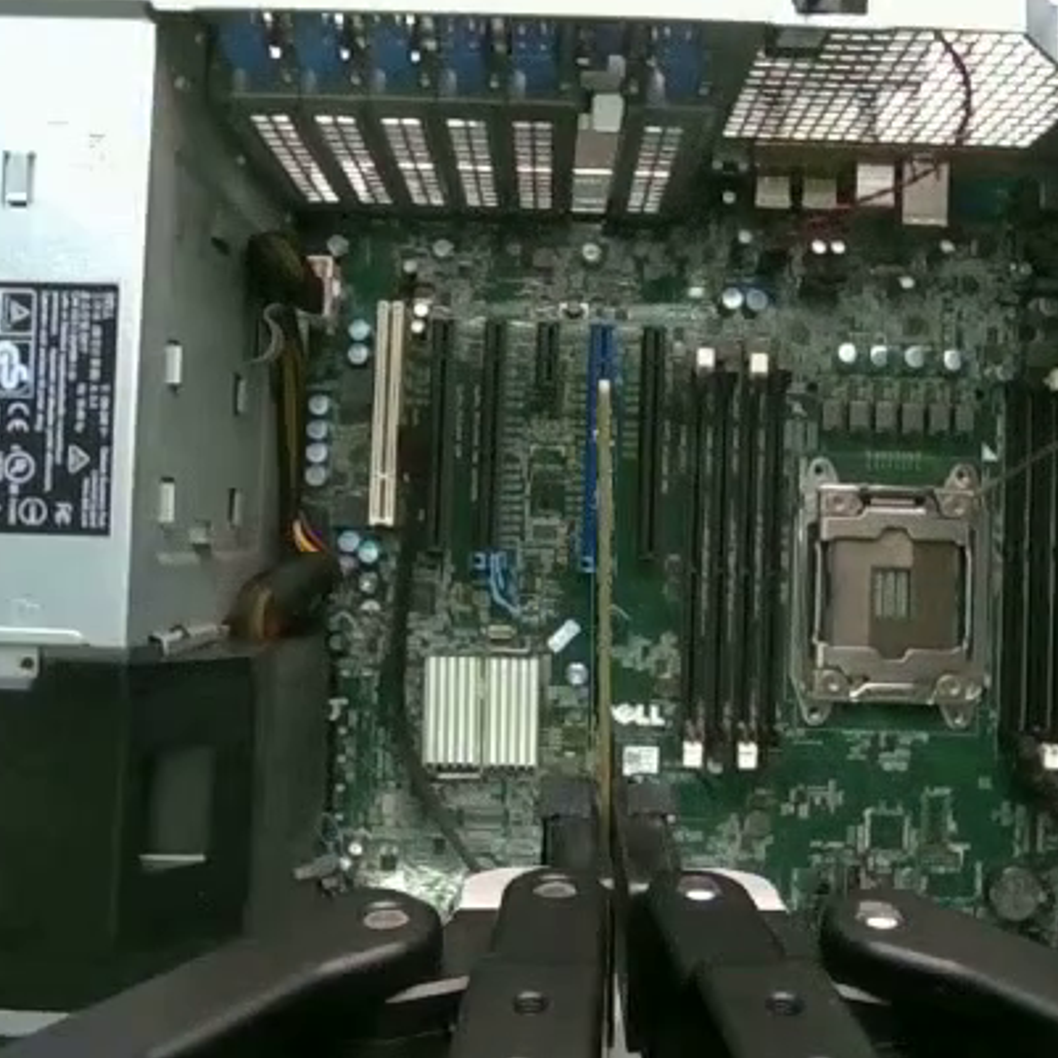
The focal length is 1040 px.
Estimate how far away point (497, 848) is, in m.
0.402
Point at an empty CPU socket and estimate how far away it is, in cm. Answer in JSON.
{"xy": [893, 594], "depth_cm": 40.3}
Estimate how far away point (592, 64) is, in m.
0.297
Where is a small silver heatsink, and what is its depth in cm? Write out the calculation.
Pixel: (478, 711)
Edges: (423, 713), (539, 713)
Span in the image = 539 - 423 = 116 px
Real span ≈ 4.4 cm
Distance = focal length · real span / span in the image = 1040 · 4.4 / 116 = 39.4 cm
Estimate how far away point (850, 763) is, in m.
0.403
